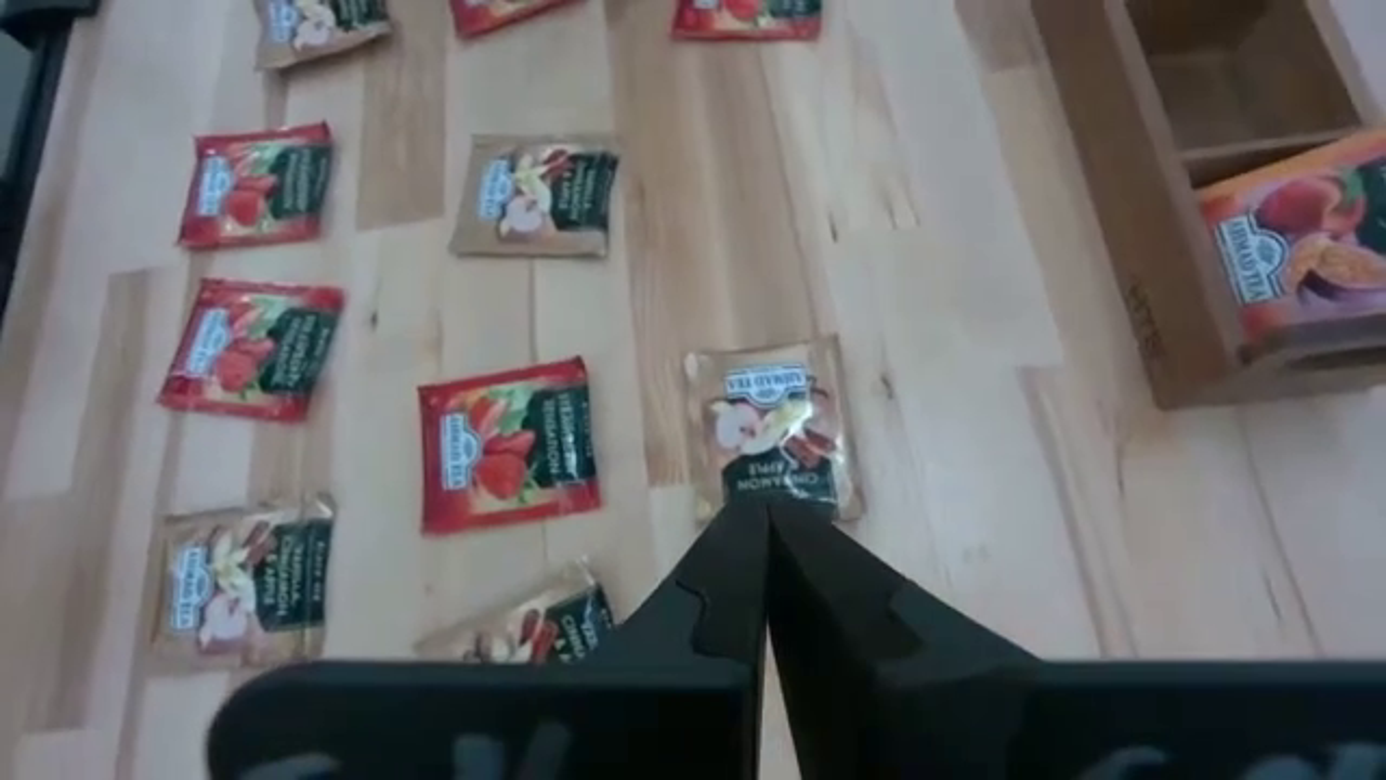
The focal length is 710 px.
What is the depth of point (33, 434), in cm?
32.6
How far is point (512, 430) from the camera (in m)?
0.296
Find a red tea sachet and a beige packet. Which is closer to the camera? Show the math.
Red tea sachet: at (507, 421), depth ≈ 29.7 cm
Beige packet: at (542, 176), depth ≈ 33.5 cm
Depths: 29.7 < 33.5
Closer to the camera: red tea sachet
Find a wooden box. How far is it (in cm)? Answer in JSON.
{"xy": [1209, 85], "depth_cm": 30.6}
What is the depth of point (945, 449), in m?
0.278
